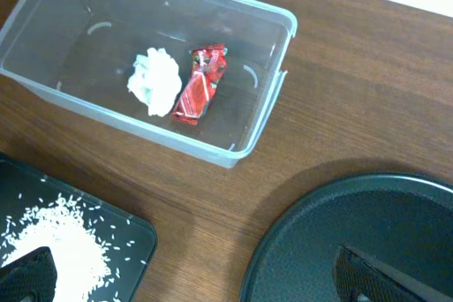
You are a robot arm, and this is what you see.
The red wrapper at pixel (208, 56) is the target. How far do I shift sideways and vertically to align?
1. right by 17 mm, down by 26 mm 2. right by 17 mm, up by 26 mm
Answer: 2
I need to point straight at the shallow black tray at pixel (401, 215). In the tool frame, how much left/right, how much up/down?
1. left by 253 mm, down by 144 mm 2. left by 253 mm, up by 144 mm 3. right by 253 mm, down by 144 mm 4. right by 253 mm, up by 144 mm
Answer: 3
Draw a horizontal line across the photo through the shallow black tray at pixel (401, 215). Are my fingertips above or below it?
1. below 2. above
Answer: 1
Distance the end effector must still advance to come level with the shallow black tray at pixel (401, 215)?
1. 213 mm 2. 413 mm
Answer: 1
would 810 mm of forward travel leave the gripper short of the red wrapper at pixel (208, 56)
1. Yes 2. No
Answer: 2
